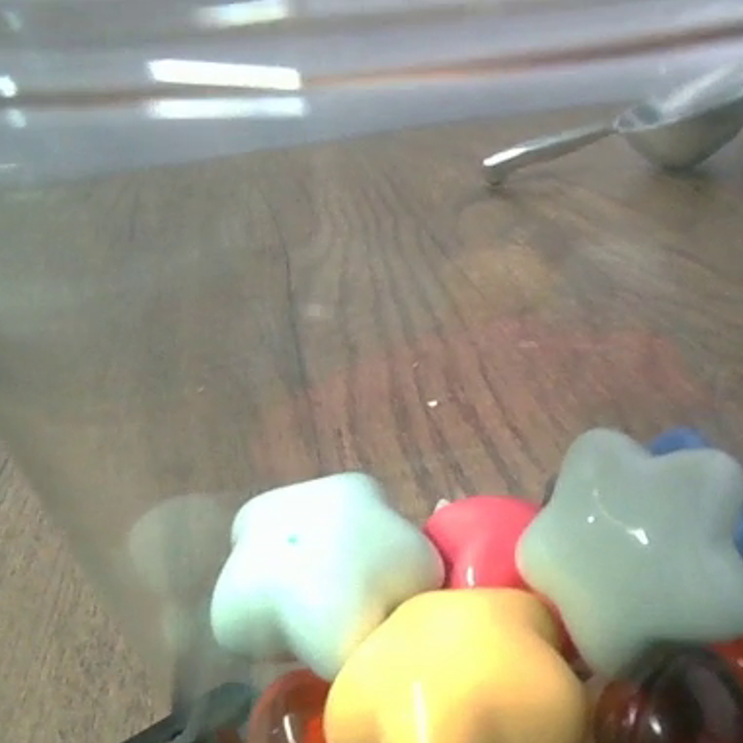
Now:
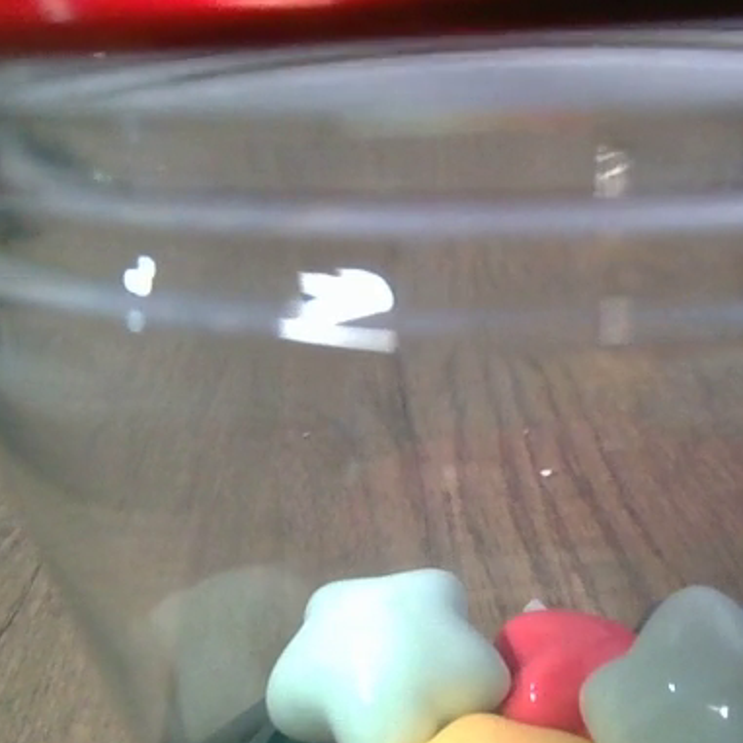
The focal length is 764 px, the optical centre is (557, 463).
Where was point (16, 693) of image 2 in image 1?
out of view
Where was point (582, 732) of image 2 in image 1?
moved
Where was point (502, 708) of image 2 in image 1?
moved
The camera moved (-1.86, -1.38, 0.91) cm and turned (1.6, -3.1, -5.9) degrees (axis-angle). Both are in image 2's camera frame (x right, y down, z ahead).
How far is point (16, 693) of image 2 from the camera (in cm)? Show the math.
Same point in image 1: out of view, so can't triangulate
Depth by eye ≈ 14.0 cm
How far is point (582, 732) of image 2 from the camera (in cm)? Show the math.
Same point in image 1: it moved, so can't triangulate
Depth by eye ≈ 6.8 cm
